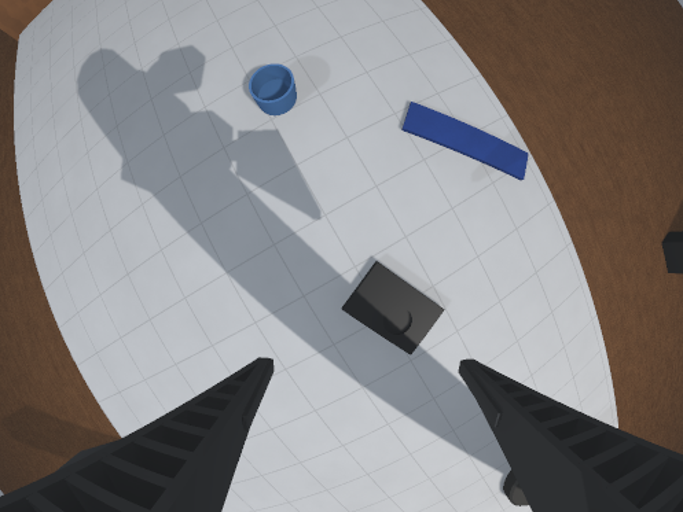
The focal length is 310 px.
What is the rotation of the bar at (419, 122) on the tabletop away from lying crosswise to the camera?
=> 19 degrees
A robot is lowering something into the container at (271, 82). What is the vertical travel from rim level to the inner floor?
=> 21 millimetres
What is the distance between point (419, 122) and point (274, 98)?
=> 122 millimetres
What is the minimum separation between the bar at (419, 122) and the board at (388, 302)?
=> 107 millimetres
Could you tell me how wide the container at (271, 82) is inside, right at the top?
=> 32 millimetres
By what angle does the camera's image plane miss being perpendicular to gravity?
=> 3 degrees
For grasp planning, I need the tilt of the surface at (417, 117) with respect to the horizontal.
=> 0 degrees
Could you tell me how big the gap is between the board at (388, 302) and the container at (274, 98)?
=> 141 millimetres
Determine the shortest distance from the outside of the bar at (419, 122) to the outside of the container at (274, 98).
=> 91 millimetres
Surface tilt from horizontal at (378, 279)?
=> 0 degrees
